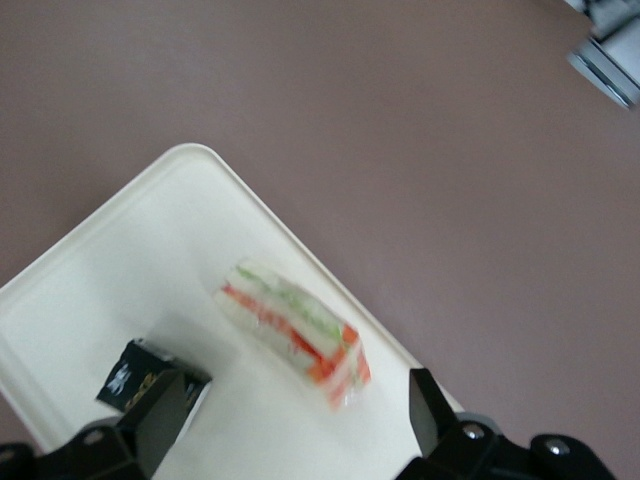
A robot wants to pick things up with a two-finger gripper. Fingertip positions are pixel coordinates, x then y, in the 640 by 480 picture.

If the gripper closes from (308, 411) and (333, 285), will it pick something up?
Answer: Yes

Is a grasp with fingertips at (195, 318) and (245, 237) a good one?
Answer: No

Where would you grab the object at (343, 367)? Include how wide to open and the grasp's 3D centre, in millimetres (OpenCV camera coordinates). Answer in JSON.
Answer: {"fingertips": [[262, 373], [330, 282]], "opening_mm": 80, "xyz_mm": [-19, 62, 276]}

